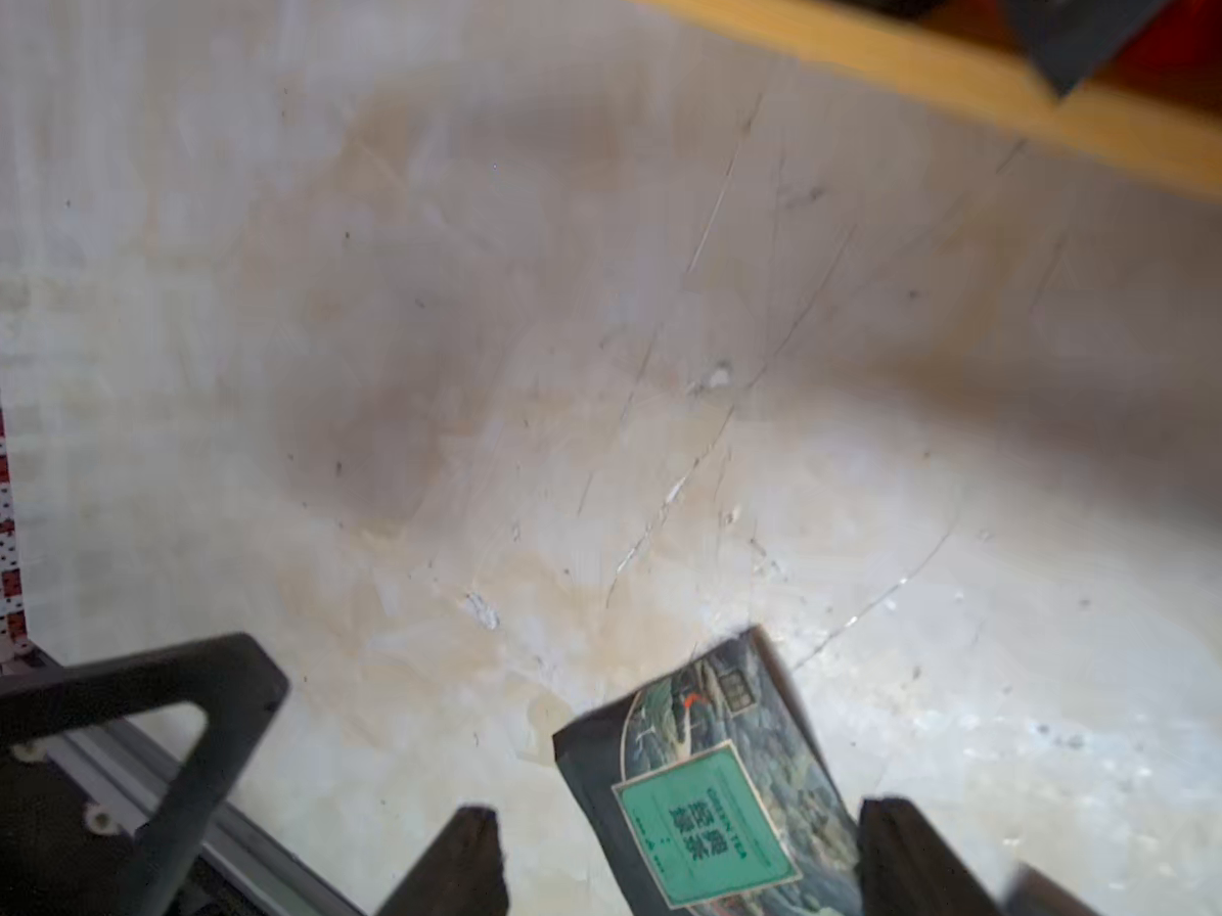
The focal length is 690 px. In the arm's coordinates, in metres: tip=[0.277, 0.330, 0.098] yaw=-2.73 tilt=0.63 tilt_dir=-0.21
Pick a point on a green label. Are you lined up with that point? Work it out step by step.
Green label: pixel (692, 807)
Spot straight below the gripper: (859, 651)
Error right in the picture ≈ -0.047 m
Error up in the picture ≈ -0.054 m
Picture right, in the arm's axes = (cos(yaw), sin(yaw)) = (cos(-2.73), sin(-2.73)) = (-0.916, -0.400)
Picture up, in the arm's axes = (-sin(yaw), cos(yaw)) = (0.400, -0.916)
Move = error right × picture right + error up × picture up = -0.047 × (-0.916, -0.400) + (-0.054) × (0.400, -0.916) = (0.021, 0.068) m
Goal = tip + move = (0.277, 0.330) + (0.021, 0.068) = (0.298, 0.398) m
Distance to move = √(0.021² + 0.068²) = 0.071 m
Lined up (within 0.02 m)? 0.071 ≥ 0.02, so no
